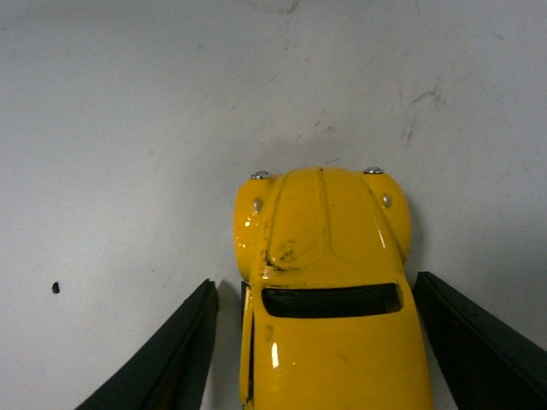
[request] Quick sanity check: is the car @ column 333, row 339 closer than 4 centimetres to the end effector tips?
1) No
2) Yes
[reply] 2) Yes
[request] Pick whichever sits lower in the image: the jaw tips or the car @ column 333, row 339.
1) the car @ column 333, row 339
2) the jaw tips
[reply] 1) the car @ column 333, row 339
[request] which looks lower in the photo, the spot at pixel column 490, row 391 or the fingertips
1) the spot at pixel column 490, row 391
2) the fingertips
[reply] 1) the spot at pixel column 490, row 391
